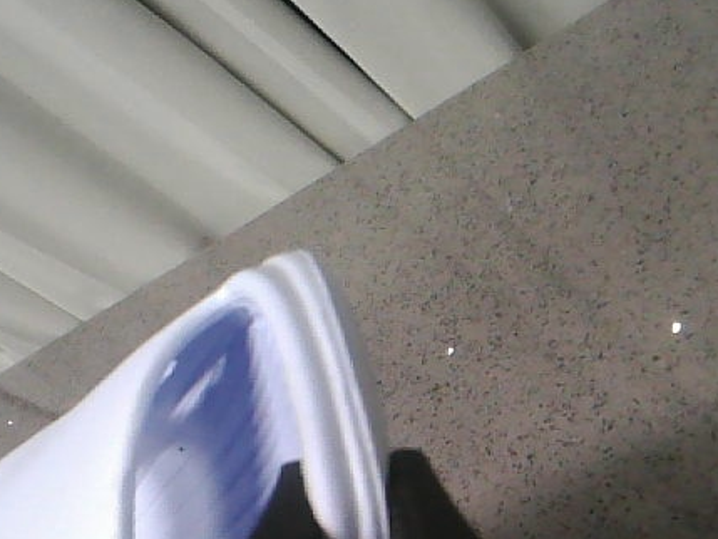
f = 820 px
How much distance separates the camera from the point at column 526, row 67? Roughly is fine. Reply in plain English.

The point at column 526, row 67 has a depth from the camera of 56 centimeters.

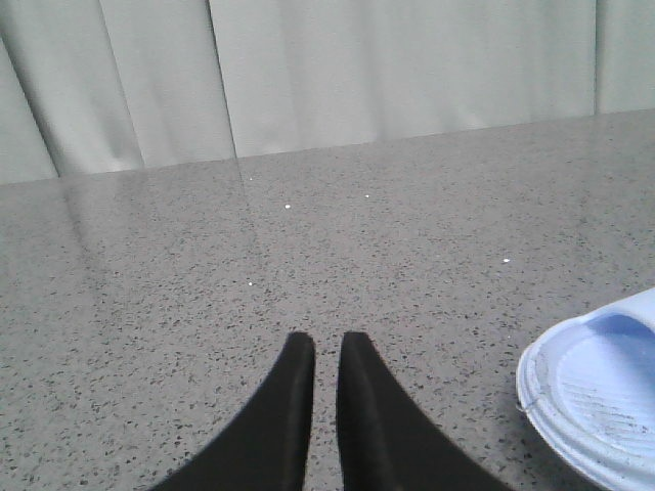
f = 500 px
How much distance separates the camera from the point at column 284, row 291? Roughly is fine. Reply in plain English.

The point at column 284, row 291 has a depth from the camera of 32 centimeters.

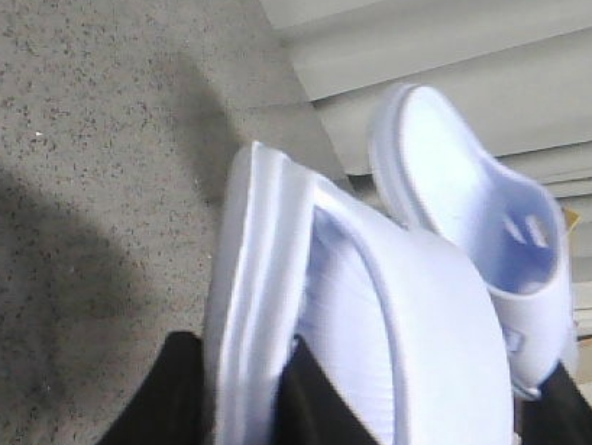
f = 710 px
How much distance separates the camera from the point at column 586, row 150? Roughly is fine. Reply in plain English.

The point at column 586, row 150 has a depth from the camera of 95 centimeters.

